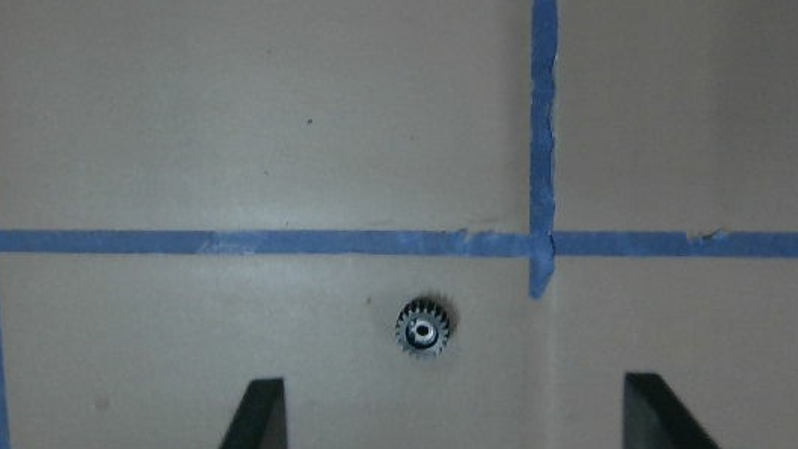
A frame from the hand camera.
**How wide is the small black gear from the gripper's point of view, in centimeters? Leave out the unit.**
2

